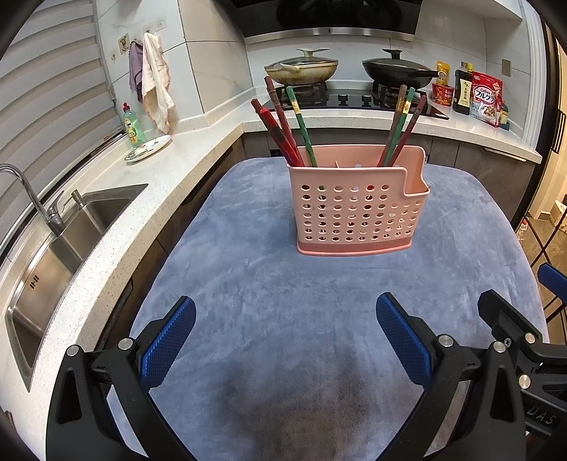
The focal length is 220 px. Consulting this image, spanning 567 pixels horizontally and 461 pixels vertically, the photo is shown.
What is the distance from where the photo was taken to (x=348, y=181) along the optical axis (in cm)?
23.4

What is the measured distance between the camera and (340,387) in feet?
0.631

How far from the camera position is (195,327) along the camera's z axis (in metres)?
0.262

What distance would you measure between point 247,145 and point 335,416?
0.811 m

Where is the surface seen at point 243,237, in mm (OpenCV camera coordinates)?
(-67, 12, 372)

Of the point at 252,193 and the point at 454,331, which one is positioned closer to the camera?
the point at 454,331

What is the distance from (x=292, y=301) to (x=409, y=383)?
0.607 feet

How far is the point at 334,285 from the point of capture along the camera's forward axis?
0.942 ft

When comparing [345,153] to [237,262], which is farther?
[237,262]

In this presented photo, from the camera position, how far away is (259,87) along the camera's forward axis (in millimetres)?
1099

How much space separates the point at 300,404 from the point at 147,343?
0.648ft

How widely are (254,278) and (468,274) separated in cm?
33.7

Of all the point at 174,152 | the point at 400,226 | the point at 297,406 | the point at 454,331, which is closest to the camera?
the point at 297,406

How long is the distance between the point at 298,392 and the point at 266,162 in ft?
1.690

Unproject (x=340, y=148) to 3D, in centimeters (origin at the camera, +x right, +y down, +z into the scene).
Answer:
(7.5, -10.7, 27.0)

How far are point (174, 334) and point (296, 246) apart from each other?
0.271 m

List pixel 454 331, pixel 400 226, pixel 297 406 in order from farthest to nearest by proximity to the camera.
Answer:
pixel 400 226 > pixel 454 331 > pixel 297 406

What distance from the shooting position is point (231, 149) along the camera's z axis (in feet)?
2.157

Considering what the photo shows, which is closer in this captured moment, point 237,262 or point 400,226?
point 400,226

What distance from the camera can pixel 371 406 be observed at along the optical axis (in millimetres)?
169

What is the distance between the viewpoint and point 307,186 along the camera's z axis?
0.253 meters

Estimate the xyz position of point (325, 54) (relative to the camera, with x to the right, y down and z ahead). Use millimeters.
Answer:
(224, -936, 892)

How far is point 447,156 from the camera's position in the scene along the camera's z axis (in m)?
0.617
